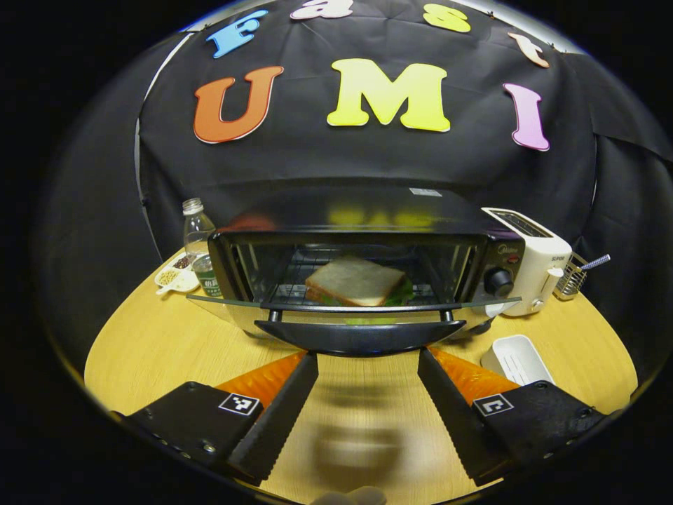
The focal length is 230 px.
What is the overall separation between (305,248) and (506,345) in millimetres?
385

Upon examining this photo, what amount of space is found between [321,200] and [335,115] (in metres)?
0.402

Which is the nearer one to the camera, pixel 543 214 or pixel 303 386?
pixel 303 386

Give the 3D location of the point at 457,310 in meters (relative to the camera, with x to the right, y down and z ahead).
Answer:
(0.070, 0.039, 0.113)

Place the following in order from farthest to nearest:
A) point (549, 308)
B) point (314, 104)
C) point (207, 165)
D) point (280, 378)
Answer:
1. point (207, 165)
2. point (314, 104)
3. point (549, 308)
4. point (280, 378)

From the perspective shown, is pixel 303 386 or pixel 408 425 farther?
pixel 408 425

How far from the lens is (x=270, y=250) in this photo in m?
0.306

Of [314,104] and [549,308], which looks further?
[314,104]

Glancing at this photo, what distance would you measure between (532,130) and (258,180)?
0.870m

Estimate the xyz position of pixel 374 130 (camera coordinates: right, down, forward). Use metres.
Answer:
(0.086, -0.365, 0.500)

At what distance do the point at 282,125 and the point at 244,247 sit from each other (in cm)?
47.6

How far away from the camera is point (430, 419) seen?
16.1 centimetres

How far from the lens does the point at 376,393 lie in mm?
207

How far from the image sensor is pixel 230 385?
0.290ft

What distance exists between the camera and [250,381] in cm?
9.6

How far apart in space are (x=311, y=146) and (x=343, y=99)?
181mm

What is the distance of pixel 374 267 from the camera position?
0.981 ft

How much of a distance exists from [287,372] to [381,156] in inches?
22.38

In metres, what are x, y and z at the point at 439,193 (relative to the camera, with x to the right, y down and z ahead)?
(0.159, -0.106, 0.313)

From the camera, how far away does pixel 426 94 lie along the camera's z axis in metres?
0.440

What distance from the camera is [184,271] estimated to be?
42.6cm

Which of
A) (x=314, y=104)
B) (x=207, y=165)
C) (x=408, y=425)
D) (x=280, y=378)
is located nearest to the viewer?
(x=280, y=378)

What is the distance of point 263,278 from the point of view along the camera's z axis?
280 millimetres
